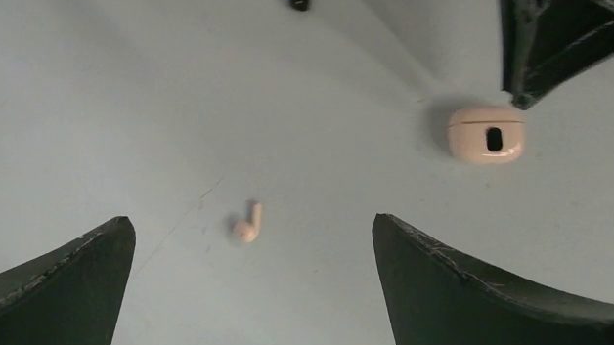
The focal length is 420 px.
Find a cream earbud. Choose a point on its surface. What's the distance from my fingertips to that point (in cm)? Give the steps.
Where the fingertips would meet: at (251, 226), depth: about 14.9 cm
Cream earbud: at (245, 231), depth: about 31.7 cm
Ahead = object depth - fingertip depth = 31.7 - 14.9 = 16.8 cm
Right of the fingertips: about -0.6 cm
Down from the fingertips: about 2.5 cm
Total distance = sqrt(ahead^2 + right^2 + down^2) = sqrt(16.8^2 + (-0.6)^2 + 2.5^2) = 17.0 cm
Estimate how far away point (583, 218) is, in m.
0.33
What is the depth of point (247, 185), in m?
0.33
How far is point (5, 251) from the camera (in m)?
0.33
